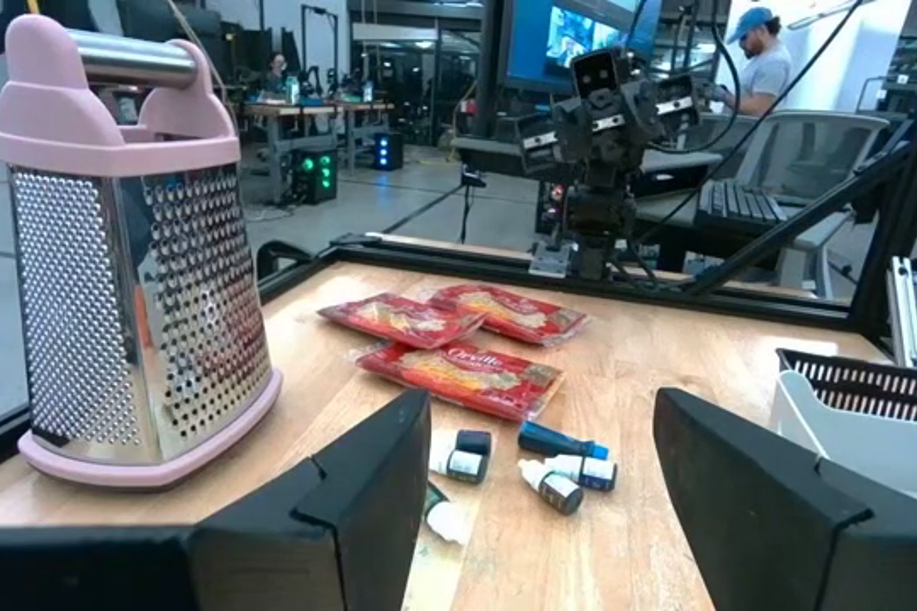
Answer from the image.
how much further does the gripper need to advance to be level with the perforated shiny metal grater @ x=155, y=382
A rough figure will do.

Approximately 18 cm.

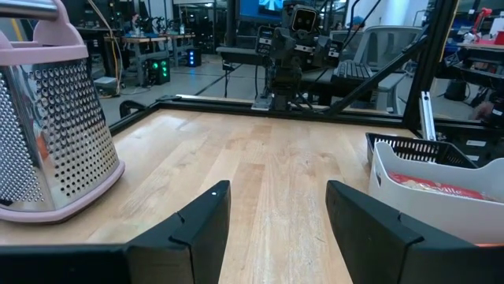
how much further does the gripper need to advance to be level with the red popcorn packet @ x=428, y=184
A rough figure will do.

Approximately 23 cm.

